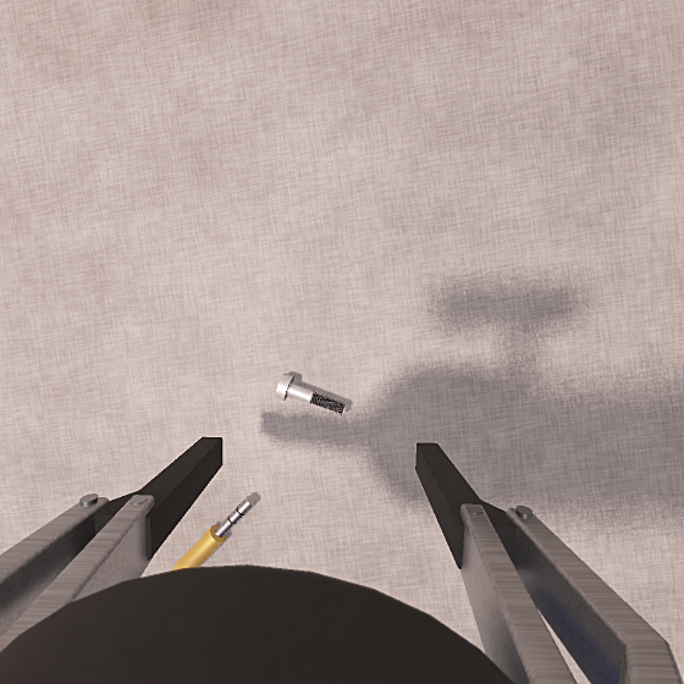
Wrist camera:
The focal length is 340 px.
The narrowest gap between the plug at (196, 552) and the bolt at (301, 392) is 62 millimetres.
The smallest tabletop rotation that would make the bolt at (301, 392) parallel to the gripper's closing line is 19°.
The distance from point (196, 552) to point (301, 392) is 114 millimetres.
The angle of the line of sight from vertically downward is 5°.
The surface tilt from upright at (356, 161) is 90°.
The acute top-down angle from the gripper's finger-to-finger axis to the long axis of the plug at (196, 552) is 48°.
